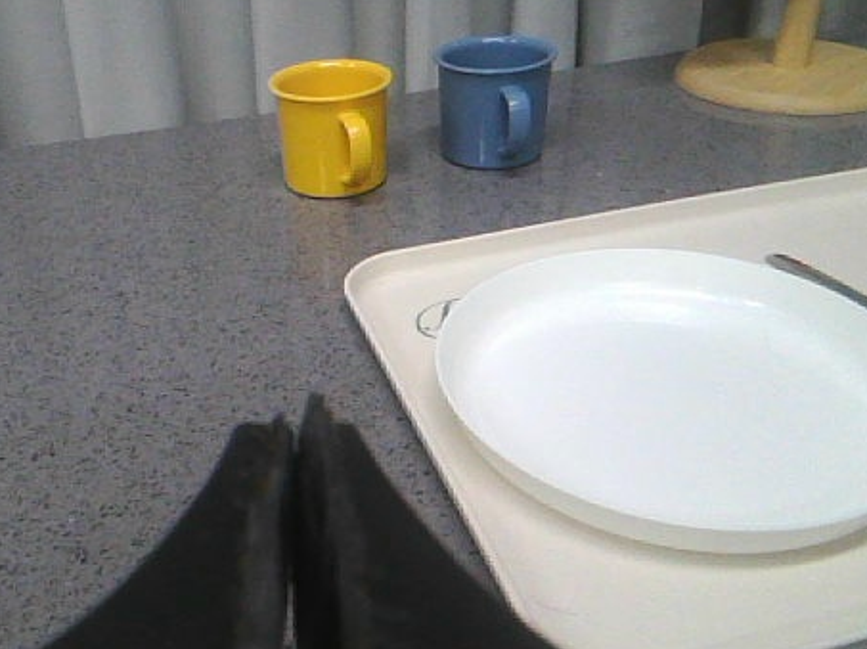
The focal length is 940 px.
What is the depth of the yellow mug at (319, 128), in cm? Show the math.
True size ~ 6.7 cm
Endpoints: (280, 128), (385, 128)
Size in the image = 385 - 280 = 105 px
Depth = focal length * true size / size in the image = 940 * 6.7 / 105 = 60.0 cm
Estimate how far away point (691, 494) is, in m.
0.341
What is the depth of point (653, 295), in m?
0.454
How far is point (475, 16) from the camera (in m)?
0.768
